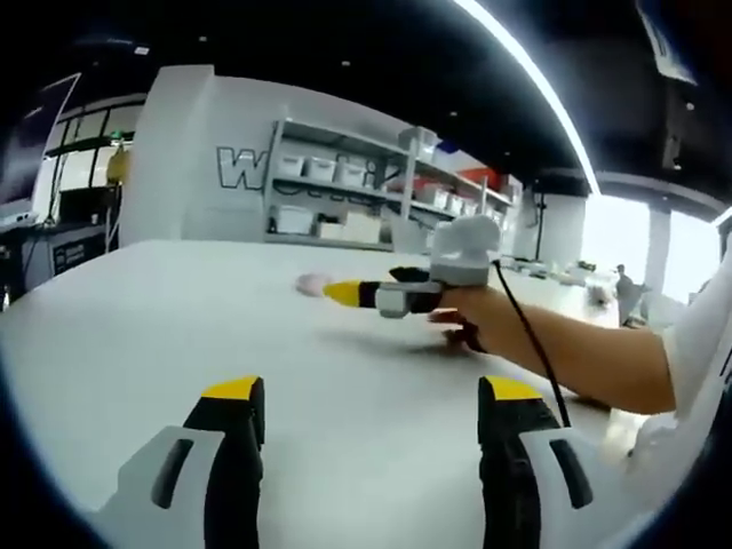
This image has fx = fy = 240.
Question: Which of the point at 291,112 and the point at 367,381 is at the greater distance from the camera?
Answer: The point at 291,112.

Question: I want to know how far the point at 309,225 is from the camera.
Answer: 2.47 meters.

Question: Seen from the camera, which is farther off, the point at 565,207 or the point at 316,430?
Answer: The point at 565,207.

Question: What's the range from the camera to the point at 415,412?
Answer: 0.16 meters.

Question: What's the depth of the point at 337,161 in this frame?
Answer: 2.83 meters.

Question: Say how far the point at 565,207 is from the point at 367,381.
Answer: 5.86 meters.

